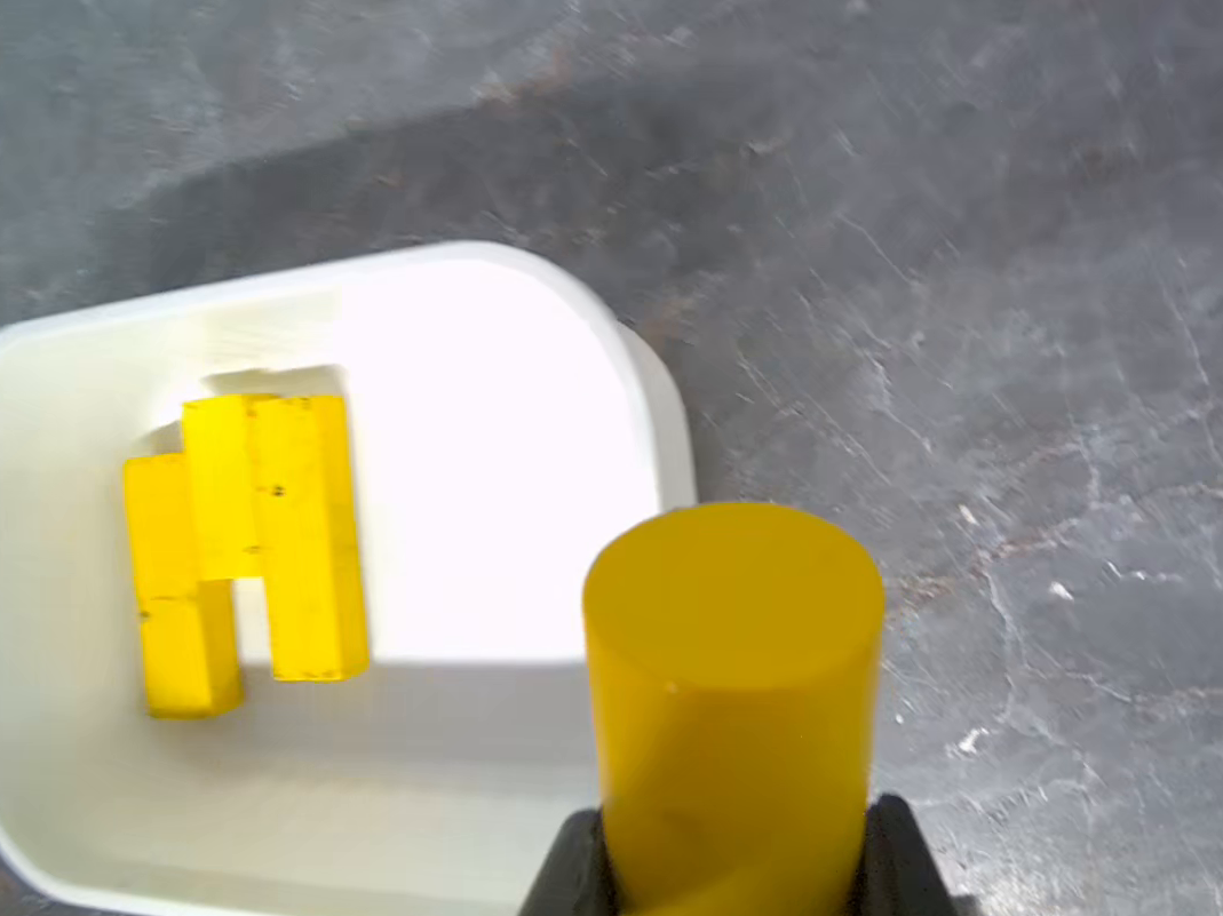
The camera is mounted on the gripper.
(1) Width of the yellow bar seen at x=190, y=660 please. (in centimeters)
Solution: About 3.2 centimeters
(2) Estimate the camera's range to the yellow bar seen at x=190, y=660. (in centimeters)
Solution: About 27.8 centimeters
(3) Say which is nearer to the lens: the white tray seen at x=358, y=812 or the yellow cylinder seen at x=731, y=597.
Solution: The yellow cylinder
